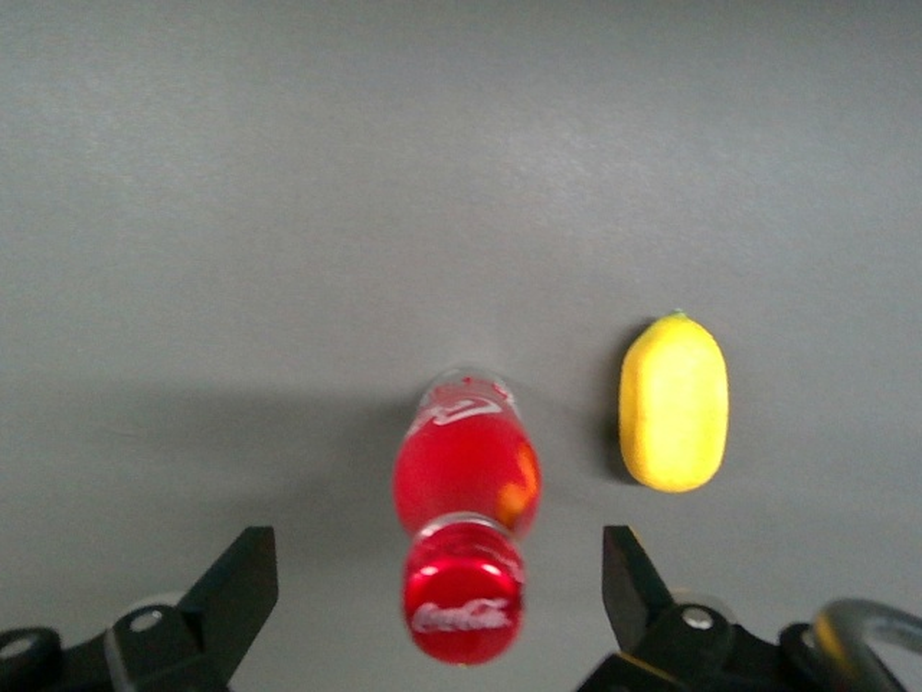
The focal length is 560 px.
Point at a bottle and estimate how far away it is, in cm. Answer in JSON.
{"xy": [466, 469], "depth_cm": 16.6}
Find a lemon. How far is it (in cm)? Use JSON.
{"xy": [673, 397], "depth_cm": 25.6}
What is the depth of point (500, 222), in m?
0.29
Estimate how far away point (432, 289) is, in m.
0.29
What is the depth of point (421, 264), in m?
0.29
